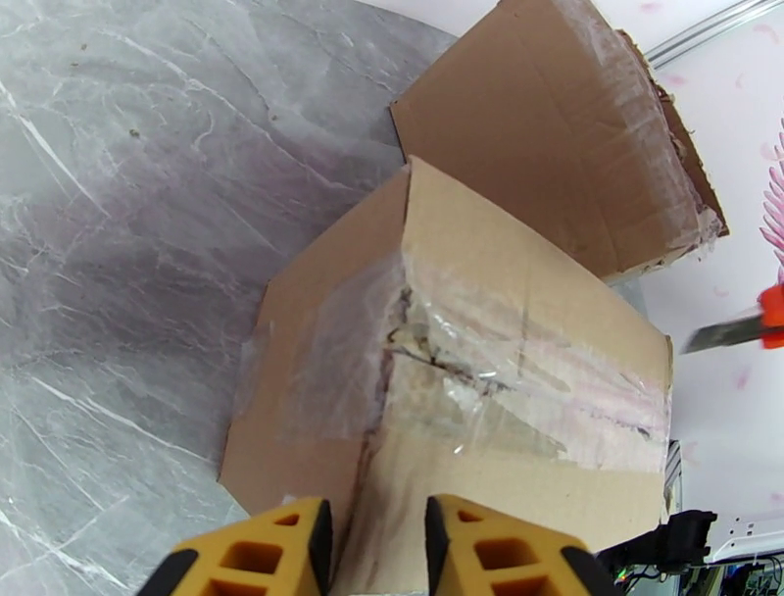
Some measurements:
Prompt: Report the distance the taped box near <434, 352> lies ahead of the fingertips along the gripper's heading. No need to be exact. Answer in a sentence.
Response: The gripper's remaining advance to be level with the taped box near <434, 352> is 3 cm.

Prompt: In the image from the wrist camera, what shift lines the gripper up on the taped box near <434, 352>? No need to be exact. Answer in a sentence.
Response: Relative to where the gripper currently aims, the taped box near <434, 352> lies 1 cm right and 2 cm up.

